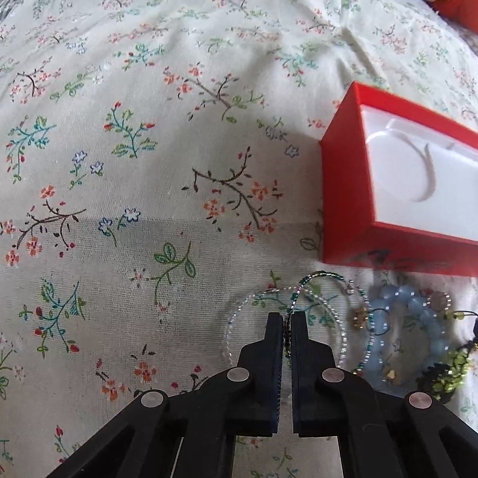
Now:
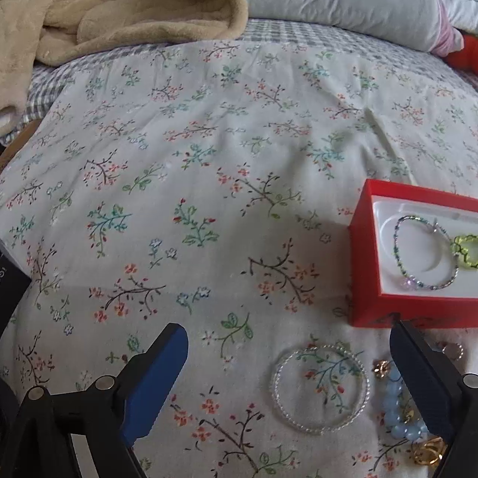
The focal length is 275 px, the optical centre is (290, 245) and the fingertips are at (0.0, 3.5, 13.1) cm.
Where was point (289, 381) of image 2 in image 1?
[244, 335]
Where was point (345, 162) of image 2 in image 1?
[320, 71]
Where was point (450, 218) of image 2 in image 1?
[443, 147]
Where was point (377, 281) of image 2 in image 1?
[370, 206]
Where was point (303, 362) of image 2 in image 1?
[261, 308]
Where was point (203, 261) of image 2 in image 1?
[135, 175]
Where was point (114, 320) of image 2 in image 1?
[27, 262]
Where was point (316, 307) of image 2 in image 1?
[279, 236]
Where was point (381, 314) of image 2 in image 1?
[367, 249]
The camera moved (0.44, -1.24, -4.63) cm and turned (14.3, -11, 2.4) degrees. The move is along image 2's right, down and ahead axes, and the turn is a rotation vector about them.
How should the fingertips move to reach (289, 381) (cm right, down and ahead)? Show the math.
In image 1: (244, 335)
Lens distortion: too large to triangulate
Depth by eye ~ 16.4 cm
Right of the camera ~ -0.1 cm
Down from the camera ~ 8.9 cm
From the fingertips = (right, down, depth) - fingertips = (-0.1, 8.9, 16.4) - (0.0, 3.5, 13.1) = (-0.1, 5.4, 3.3) cm
Between the fingers? no
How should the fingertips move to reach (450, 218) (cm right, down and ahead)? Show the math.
In image 1: (443, 147)
Lens distortion: significant, but it mostly cancels in the depth
Without the rotation = (443, 147) rotated by (-14.3, 11, -2.4) degrees = (505, 204)
Disparity in x = 505 - 450 = 55 px
Pixels from centre = 505 - 290 = 215 px
Depth = (focal length * move right - pixels from centre * move ahead) / disparity = (275 * 0.44 - 215 * (-4.63)) / 55 = (121 - (-995.45)) / 55 = 1116.45 / 55 = 20.3 cm
Right of the camera ~ 13.5 cm
Down from the camera ~ -2.3 cm
From the fingertips = (right, down, depth) - fingertips = (13.5, -2.3, 20.3) - (0.0, 3.5, 13.1) = (13.5, -5.8, 7.2) cm
Between the fingers? no
